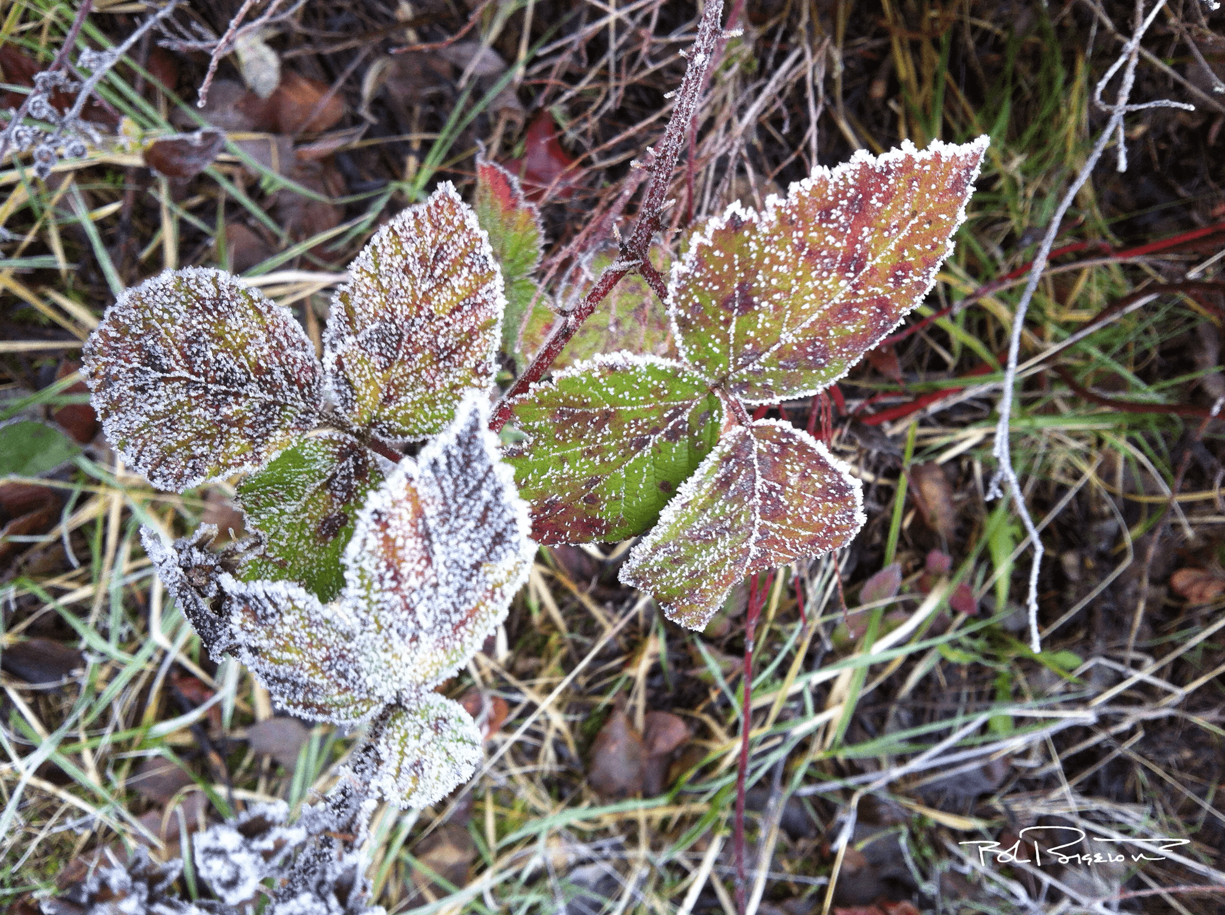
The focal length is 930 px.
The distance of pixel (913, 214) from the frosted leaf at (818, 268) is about 1.6 cm.
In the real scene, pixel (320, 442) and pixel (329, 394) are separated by 0.9 cm, point to point.
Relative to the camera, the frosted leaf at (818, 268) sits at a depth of 14.9 cm.
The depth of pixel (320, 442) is 16.5 cm.
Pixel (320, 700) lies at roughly 14.6 cm from the camera.
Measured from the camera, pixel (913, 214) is 14.5 cm away.
